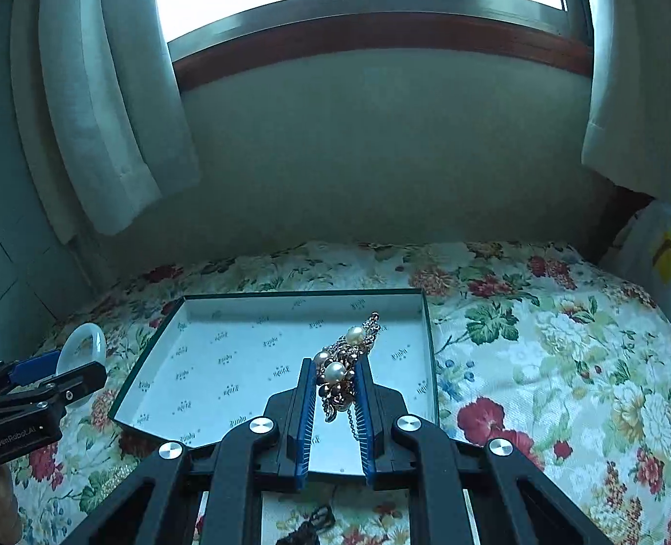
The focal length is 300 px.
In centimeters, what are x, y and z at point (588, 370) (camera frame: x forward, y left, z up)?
(22.6, -27.5, -10.0)

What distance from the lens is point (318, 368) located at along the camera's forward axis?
119 millimetres

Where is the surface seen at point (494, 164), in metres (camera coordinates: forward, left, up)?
(0.474, -0.291, 0.204)

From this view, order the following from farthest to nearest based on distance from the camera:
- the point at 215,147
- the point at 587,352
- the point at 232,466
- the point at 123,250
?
the point at 123,250 → the point at 215,147 → the point at 587,352 → the point at 232,466

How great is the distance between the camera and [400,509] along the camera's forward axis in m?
0.171

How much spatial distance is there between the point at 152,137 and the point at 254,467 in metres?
0.520

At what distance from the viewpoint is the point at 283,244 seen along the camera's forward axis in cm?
59.7

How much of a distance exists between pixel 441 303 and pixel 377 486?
33.3cm

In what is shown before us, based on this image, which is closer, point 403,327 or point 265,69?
point 403,327

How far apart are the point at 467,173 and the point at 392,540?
546 millimetres

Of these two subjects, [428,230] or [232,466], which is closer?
[232,466]

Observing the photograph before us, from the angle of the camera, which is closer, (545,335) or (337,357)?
(337,357)

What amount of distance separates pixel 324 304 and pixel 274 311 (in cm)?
6.7

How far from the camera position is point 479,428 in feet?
0.705

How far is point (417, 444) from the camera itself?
67 millimetres

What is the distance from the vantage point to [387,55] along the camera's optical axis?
0.398 m

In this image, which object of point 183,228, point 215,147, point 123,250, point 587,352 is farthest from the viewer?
point 123,250

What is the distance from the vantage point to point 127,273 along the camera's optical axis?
66.9 centimetres

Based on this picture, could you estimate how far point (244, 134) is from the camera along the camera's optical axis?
489 mm

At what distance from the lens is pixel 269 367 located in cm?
31.0

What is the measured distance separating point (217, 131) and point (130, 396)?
1.514ft

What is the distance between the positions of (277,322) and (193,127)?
41.2 centimetres

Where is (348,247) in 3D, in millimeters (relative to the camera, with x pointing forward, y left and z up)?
(508, -22, 42)
